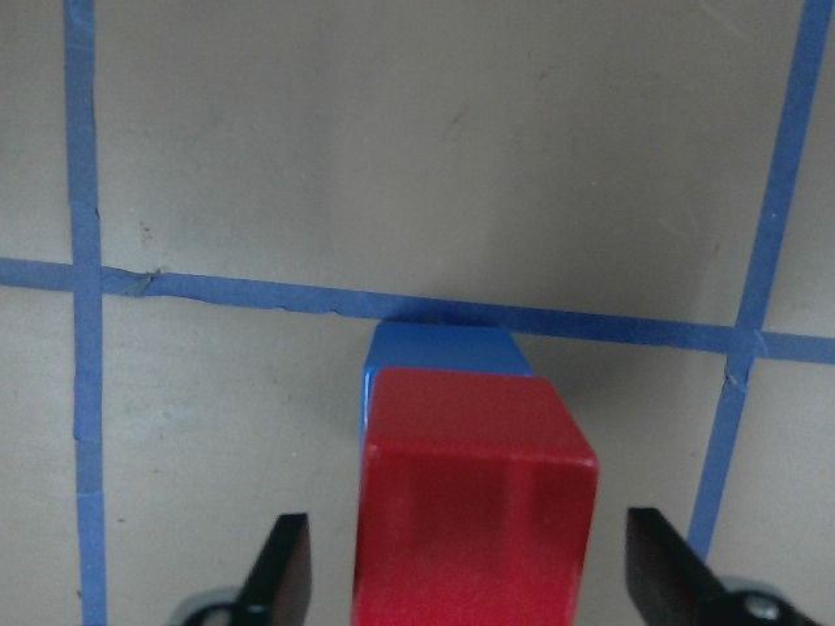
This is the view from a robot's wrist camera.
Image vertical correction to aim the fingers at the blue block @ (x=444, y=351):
Up
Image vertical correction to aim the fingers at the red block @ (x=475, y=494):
Up
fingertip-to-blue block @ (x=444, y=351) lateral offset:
0.4 cm left
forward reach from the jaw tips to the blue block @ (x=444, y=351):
3.2 cm
